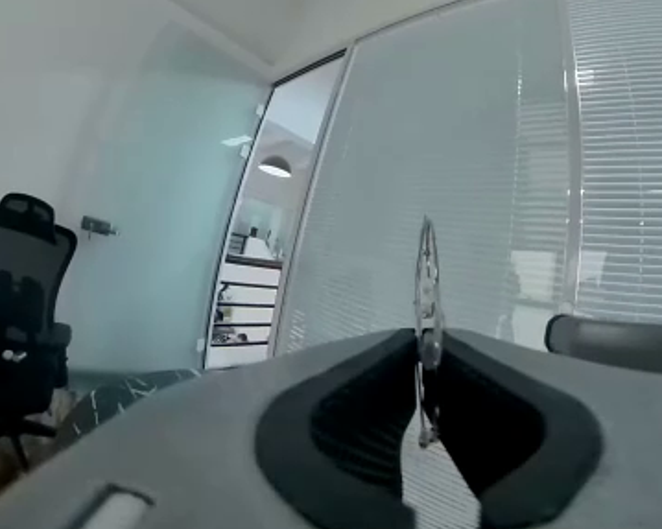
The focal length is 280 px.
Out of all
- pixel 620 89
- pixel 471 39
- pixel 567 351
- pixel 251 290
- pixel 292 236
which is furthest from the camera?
pixel 251 290

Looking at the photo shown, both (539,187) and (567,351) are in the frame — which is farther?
(539,187)

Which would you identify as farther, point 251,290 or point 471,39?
point 251,290

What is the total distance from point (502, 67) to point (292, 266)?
3.934 ft

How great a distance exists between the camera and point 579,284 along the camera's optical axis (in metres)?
0.49

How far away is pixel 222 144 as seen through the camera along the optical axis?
1.88m

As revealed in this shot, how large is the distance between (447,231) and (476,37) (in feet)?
2.50

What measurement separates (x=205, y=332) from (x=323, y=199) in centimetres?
149.4

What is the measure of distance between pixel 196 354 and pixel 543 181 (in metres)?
2.35

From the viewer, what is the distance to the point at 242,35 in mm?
1726

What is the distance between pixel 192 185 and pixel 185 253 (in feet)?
1.47

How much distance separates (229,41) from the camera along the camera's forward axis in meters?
1.65

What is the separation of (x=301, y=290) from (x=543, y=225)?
991mm

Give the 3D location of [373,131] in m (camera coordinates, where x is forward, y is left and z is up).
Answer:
(1.057, -0.154, 0.544)

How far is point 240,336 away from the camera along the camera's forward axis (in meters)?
2.79

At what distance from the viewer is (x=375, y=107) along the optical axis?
1066 mm

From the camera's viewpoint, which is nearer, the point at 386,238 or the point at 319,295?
the point at 386,238

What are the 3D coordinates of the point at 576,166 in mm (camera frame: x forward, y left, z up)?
(486, -604, 224)

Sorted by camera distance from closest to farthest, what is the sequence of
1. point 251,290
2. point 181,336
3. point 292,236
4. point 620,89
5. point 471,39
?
point 620,89 < point 471,39 < point 292,236 < point 181,336 < point 251,290

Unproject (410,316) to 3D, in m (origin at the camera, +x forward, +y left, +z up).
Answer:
(0.854, -0.237, -0.166)

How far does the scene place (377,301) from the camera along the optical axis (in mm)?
959

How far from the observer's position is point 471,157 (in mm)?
724

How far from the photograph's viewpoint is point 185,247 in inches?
75.40
